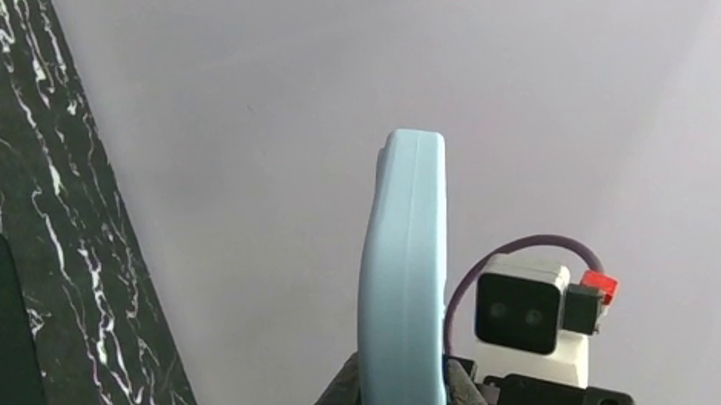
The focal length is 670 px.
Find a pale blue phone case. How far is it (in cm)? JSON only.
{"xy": [404, 301], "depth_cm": 9.8}
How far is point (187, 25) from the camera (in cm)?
71.4
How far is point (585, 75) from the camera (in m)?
0.700
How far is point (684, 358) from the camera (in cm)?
76.1
